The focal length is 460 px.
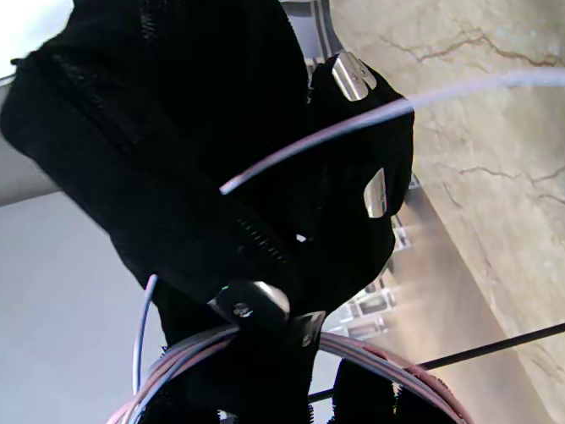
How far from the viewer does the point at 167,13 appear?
4.45 inches

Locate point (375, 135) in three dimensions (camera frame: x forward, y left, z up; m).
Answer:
(0.139, -0.027, 0.022)

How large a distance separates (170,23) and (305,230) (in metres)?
0.07

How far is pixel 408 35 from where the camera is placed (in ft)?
1.67

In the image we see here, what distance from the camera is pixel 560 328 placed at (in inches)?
9.68

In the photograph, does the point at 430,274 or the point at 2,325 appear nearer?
the point at 430,274

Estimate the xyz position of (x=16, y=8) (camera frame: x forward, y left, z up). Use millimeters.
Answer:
(1470, 853, 647)

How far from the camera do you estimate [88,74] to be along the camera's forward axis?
3.62 inches

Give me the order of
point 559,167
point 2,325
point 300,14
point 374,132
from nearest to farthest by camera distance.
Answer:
1. point 374,132
2. point 559,167
3. point 2,325
4. point 300,14

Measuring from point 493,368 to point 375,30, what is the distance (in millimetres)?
426

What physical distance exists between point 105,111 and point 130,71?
0.02m

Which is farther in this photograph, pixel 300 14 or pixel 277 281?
pixel 300 14

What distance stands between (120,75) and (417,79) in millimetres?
471

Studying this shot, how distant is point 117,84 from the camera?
0.10 meters

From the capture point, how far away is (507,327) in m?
0.45

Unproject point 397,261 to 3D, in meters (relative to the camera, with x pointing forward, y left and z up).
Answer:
(0.593, -0.144, -0.063)

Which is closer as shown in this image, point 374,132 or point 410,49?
point 374,132

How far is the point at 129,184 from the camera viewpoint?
3.54 inches

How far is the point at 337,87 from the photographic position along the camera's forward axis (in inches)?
5.20

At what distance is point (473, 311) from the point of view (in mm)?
528

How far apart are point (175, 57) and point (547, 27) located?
26.4 cm

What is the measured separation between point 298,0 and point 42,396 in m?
0.77

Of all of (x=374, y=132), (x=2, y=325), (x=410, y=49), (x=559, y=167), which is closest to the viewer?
(x=374, y=132)
